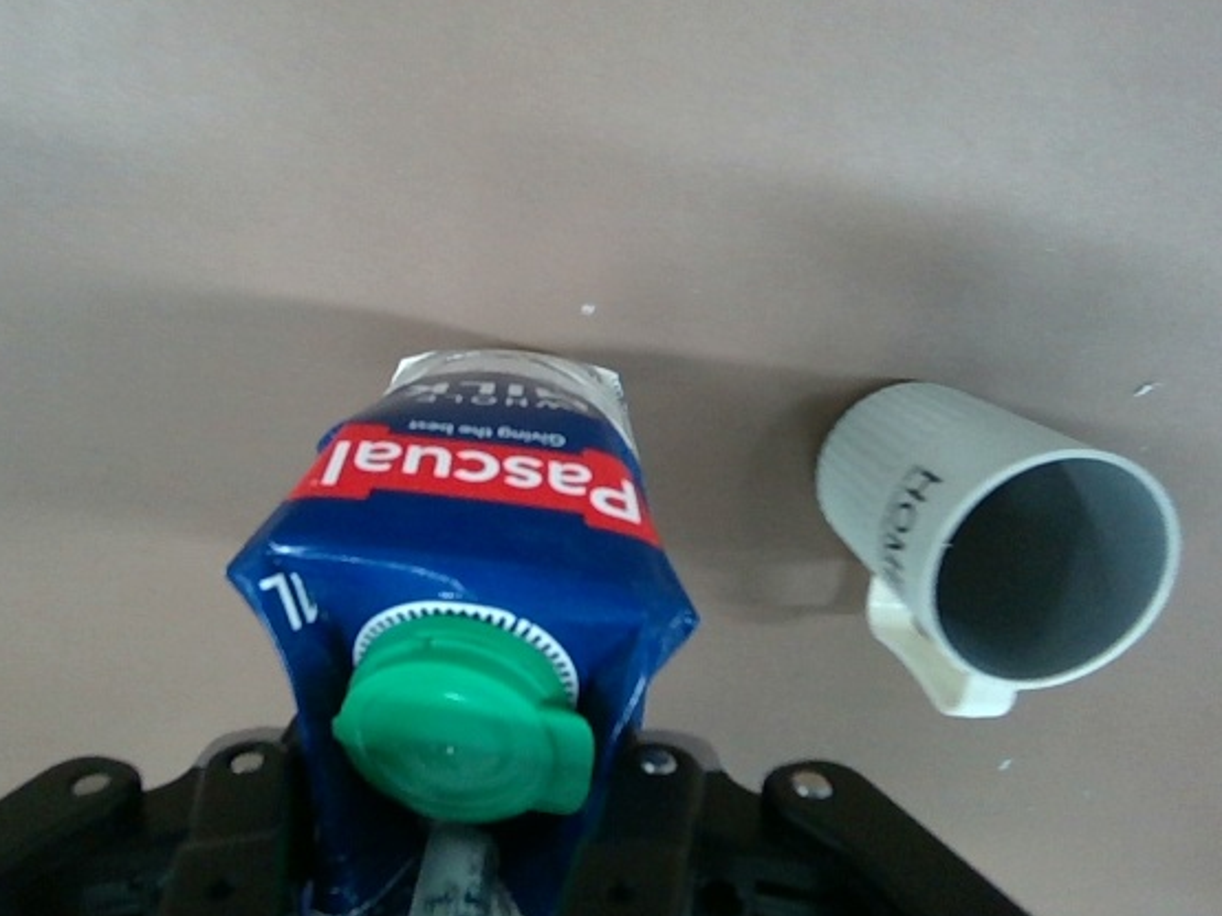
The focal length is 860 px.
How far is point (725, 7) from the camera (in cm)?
30.2
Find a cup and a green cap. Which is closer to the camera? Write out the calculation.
Cup: pixel (1018, 547), depth ≈ 31.9 cm
Green cap: pixel (456, 723), depth ≈ 10.9 cm
Compare the depths: 10.9 < 31.9
Closer to the camera: green cap
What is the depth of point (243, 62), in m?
0.299
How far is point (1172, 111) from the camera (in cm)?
31.8
